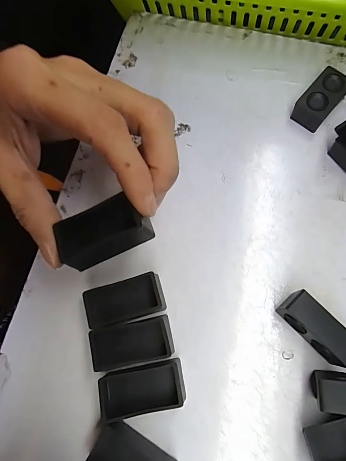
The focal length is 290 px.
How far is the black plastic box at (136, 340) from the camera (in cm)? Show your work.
Edge pixels: (91, 353), (171, 335)
True size ≈ 4.6 cm
Size in pixels = √((171 - 91)² + (353 - 335)²) = 82 px
Depth = focal length · true size / size in pixels = 290 · 4.6 / 82 = 16.3 cm
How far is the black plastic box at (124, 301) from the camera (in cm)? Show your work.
Edge pixels: (85, 312), (162, 289)
True size ≈ 4.7 cm
Size in pixels = √((162 - 85)² + (312 - 289)²) = 80 px
Depth = focal length · true size / size in pixels = 290 · 4.7 / 80 = 17.0 cm
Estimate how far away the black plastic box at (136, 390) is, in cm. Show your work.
Edge pixels: (99, 400), (184, 383)
True size ≈ 4.7 cm
Size in pixels = √((184 - 99)² + (400 - 383)²) = 87 px
Depth = focal length · true size / size in pixels = 290 · 4.7 / 87 = 15.7 cm
